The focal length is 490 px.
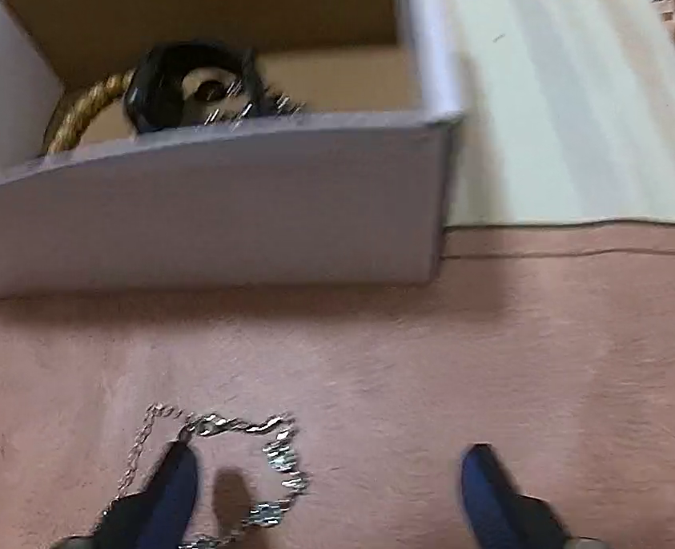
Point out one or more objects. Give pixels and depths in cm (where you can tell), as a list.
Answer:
- silver chain (280,462)
- wooden bead bracelet (85,117)
- pink cloth (572,357): 13.0 cm
- white cardboard box (204,212): 11.2 cm

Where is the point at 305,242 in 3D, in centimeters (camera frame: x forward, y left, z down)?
(12.4, 0.8, -0.8)

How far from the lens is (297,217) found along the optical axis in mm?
114

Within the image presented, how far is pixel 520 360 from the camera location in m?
0.13

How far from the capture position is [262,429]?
13.2 cm

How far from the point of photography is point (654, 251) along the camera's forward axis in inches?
5.53

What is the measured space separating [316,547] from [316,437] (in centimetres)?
3.0

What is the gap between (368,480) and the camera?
0.403 feet

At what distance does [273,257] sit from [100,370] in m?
0.07

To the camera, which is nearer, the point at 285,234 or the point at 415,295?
the point at 285,234

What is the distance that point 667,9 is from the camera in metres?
0.43

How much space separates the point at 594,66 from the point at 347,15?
0.10 metres

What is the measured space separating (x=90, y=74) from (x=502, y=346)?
0.707ft

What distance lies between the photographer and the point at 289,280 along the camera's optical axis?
5.77 inches

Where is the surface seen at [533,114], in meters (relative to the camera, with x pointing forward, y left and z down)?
(0.169, -0.073, -0.062)

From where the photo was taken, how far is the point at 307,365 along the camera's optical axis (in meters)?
0.14

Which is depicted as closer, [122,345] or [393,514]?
[393,514]
